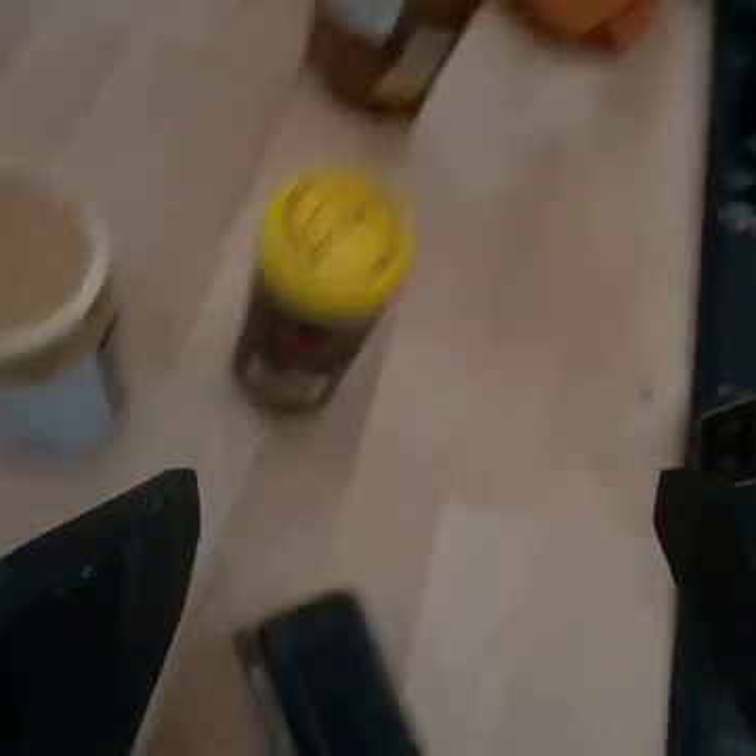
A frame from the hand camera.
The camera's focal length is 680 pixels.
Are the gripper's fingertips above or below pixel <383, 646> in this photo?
Above
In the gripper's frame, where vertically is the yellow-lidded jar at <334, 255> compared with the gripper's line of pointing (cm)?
Up by 2.2 cm
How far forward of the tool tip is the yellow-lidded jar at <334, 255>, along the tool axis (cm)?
Around 10.9 cm
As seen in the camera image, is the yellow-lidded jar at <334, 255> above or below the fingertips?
Above
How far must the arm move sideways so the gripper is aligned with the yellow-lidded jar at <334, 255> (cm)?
Left by 2.1 cm
